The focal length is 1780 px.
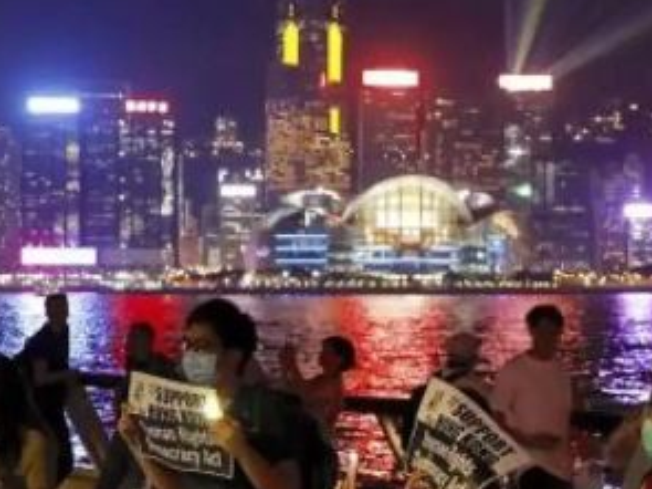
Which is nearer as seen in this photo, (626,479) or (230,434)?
(230,434)

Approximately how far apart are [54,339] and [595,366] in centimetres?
6629

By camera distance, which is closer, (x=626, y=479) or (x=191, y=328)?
(x=191, y=328)

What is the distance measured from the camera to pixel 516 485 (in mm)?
9251

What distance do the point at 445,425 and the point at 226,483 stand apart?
0.80m

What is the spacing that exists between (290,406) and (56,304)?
7.65 m

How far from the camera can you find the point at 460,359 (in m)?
8.85

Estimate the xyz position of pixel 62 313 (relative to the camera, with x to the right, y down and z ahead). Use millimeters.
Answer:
(-2013, 526, 14029)

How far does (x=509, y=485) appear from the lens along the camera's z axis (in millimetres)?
9513

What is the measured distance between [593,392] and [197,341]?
55.7 meters

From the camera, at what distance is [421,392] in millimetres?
6989

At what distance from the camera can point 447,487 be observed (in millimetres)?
6322

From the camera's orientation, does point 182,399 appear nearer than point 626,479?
Yes

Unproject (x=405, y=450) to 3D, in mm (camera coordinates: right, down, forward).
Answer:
(318, 818, 7096)

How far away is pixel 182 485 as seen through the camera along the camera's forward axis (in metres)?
6.47

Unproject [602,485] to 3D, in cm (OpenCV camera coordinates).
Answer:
(157, 137, 1002)

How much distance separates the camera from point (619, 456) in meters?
7.92

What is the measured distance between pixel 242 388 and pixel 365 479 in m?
3.60

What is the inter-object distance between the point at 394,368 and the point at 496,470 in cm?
7200

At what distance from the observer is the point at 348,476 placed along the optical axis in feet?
19.8

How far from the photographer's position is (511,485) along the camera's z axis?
9402 millimetres
